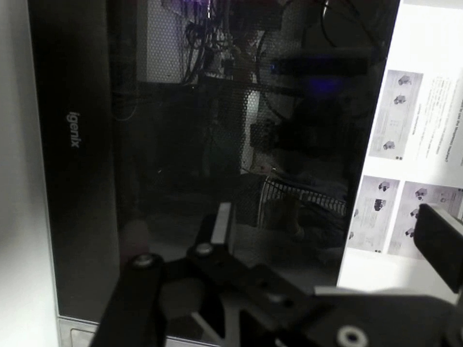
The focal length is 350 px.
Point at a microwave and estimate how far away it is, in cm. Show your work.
Location: (208, 95)
Edge pixels: (45, 173), (360, 173)
Span in pixels = 360 − 45 = 315 px
Physical span ≈ 24.2 cm
Depth = focal length × physical span / span in pixels = 350 × 24.2 / 315 = 26.9 cm
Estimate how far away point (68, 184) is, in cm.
28.1
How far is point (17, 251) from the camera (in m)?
0.282
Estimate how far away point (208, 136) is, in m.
0.256
